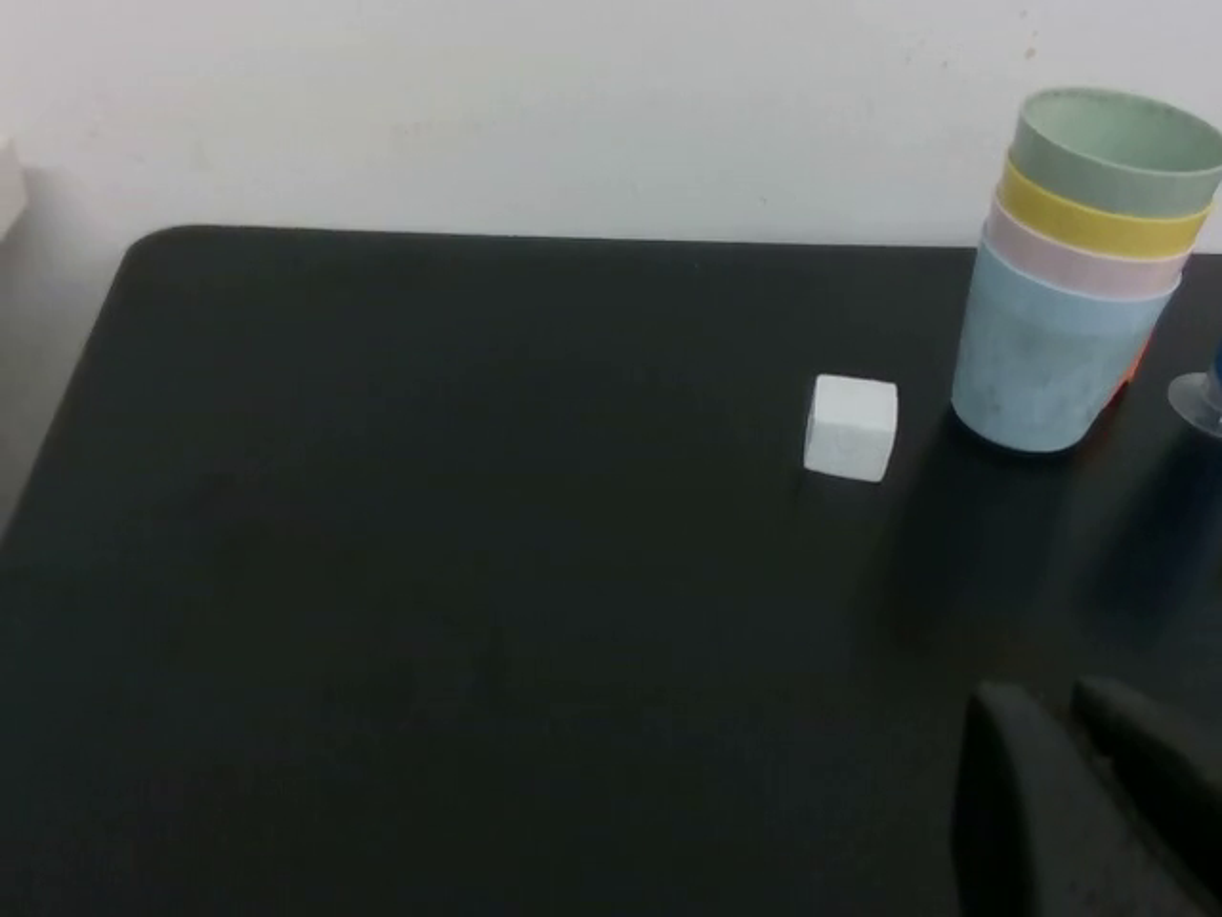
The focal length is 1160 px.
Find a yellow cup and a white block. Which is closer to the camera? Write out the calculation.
Yellow cup: pixel (1075, 224), depth ≈ 43.4 cm
White block: pixel (854, 411), depth ≈ 48.7 cm
Compare the depths: 43.4 < 48.7
Closer to the camera: yellow cup
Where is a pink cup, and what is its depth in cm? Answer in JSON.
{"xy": [1054, 262], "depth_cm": 44.8}
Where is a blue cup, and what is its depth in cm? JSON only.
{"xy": [1045, 352], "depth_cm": 47.4}
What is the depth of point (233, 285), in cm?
57.6
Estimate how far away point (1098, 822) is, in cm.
8.7
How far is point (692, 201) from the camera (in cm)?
64.5
